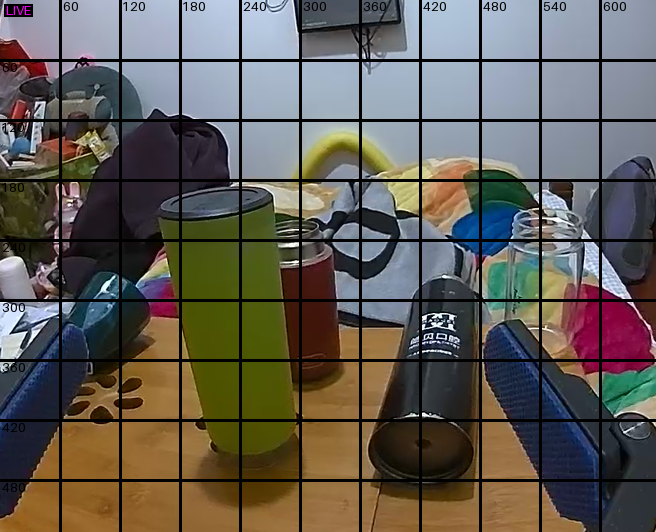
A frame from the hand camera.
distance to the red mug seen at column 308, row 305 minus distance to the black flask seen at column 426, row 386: 9.2 cm.
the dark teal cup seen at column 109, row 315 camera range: 41.6 cm.
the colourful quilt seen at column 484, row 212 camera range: 92.9 cm.
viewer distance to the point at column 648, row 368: 48.6 cm.
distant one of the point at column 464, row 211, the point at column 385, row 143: The point at column 385, row 143.
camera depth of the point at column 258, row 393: 27.9 cm.
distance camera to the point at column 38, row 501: 25.4 cm.
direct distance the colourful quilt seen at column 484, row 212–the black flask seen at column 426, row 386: 72.0 cm.
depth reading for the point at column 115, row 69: 187.3 cm.
